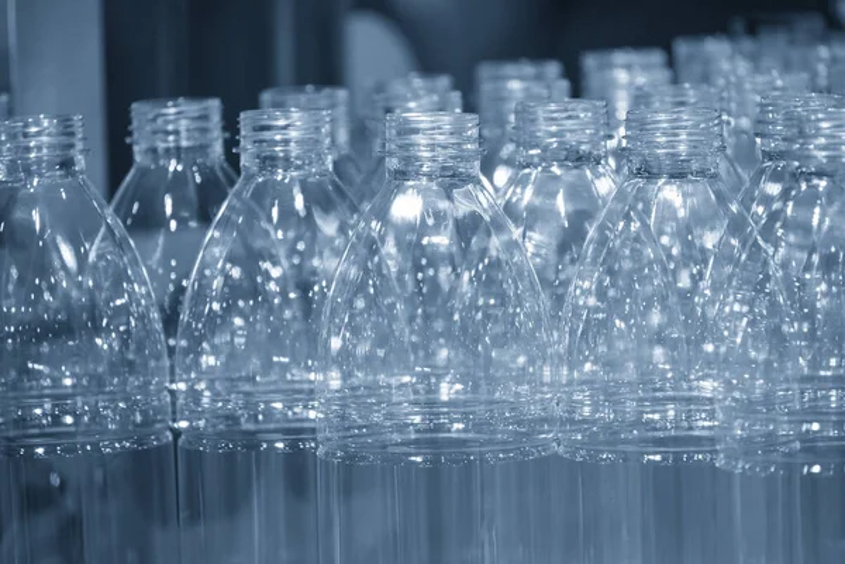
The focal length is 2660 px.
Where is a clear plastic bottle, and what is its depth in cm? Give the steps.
Pixel: (173, 193)
Opposite edges: (171, 354), (179, 100)
Size in the image = sqrt((179 - 171)^2 + (354 - 100)^2) = 254 px
Actual size: about 8.1 cm
Depth = focal length * actual size / size in the image = 2660 * 8.1 / 254 = 84.8 cm
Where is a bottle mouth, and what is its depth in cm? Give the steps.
Pixel: (675, 131)
Opposite edges: (626, 130), (721, 131)
Size in the image = sqrt((721 - 626)^2 + (131 - 130)^2) = 95 px
Actual size: about 2.7 cm
Depth = focal length * actual size / size in the image = 2660 * 2.7 / 95 = 75.6 cm
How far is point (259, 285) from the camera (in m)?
0.791
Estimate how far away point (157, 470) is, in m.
0.782
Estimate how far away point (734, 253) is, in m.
0.745
